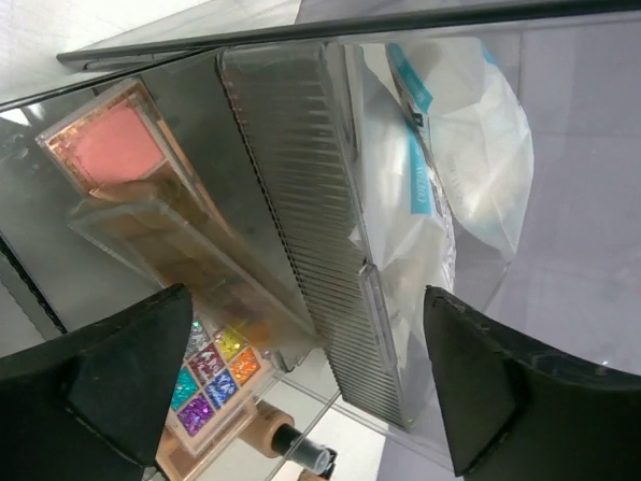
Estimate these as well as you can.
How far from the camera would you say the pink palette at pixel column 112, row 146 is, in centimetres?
Roughly 17.5 centimetres.
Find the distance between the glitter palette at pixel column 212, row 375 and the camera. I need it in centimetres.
Roughly 23.5 centimetres.
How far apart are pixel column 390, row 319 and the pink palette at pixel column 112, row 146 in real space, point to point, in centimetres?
Roughly 14.3 centimetres.
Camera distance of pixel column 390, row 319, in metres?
Roughly 0.198 metres.
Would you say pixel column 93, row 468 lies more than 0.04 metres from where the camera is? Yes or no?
Yes.
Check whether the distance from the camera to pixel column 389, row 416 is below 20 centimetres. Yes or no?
No.
